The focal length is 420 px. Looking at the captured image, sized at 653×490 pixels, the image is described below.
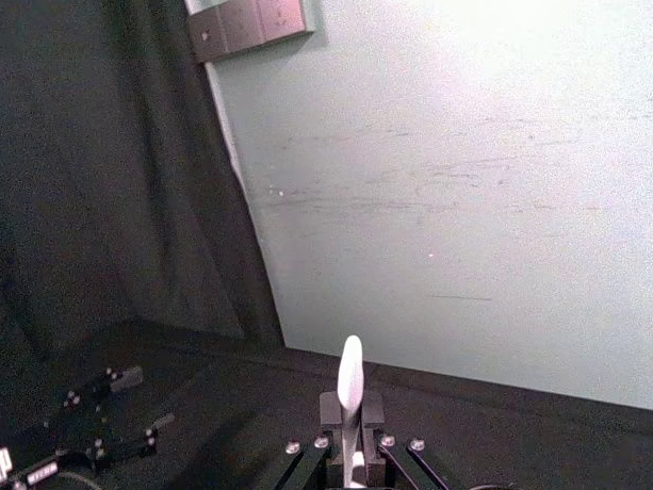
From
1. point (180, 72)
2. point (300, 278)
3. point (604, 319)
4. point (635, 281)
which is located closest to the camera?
point (635, 281)

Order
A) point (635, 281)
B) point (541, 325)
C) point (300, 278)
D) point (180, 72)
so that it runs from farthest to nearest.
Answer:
point (300, 278) → point (180, 72) → point (541, 325) → point (635, 281)

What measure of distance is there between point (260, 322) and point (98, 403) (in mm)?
637

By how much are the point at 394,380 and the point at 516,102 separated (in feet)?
1.552

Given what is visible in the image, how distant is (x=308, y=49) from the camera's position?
2.598 ft

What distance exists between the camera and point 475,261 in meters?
0.800

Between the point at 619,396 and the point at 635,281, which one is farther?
the point at 619,396

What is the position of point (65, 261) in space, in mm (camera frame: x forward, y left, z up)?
(800, 506, -32)

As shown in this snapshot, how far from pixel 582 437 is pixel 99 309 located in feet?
2.823

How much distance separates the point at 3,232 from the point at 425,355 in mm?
857

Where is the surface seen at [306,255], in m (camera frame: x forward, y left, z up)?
(0.987, 0.048, -0.024)

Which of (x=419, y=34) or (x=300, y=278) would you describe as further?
(x=300, y=278)

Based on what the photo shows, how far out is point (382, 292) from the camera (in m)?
0.927

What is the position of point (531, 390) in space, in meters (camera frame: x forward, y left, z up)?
(0.490, -0.240, -0.171)

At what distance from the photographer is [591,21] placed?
0.588 metres

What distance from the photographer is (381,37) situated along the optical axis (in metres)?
0.723

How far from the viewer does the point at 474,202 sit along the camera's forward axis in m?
0.760

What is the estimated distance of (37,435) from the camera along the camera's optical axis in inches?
15.04

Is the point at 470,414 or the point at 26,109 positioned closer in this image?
the point at 470,414

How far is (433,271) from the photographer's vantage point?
0.850m

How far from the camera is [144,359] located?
2.388ft

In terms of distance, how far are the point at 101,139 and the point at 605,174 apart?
0.887m

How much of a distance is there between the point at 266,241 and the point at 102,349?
1.397ft
